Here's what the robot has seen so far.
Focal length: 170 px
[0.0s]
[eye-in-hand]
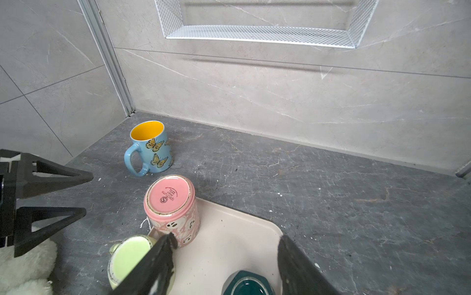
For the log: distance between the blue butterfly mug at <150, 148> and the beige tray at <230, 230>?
26.4 cm

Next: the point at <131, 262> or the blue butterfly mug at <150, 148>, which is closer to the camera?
the point at <131, 262>

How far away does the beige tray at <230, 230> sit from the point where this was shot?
35.7 cm

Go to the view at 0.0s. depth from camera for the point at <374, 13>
35.7 cm

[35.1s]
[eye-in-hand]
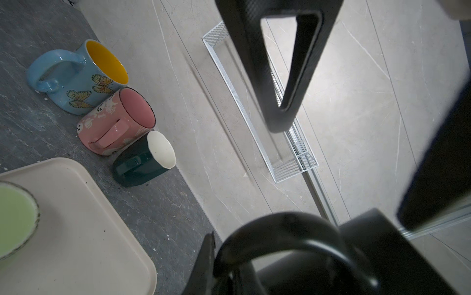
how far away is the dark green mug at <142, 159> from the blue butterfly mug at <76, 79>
16.5 cm

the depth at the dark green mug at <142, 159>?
31.1 cm

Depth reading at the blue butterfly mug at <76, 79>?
28.1 cm

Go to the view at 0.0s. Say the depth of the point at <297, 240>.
34.2 cm

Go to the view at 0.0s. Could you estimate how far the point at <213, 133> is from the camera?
60.6 cm

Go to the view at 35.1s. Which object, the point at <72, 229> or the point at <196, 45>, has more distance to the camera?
the point at <196, 45>

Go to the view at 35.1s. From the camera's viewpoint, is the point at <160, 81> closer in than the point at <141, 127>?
no

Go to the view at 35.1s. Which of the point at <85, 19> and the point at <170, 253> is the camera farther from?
the point at <85, 19>

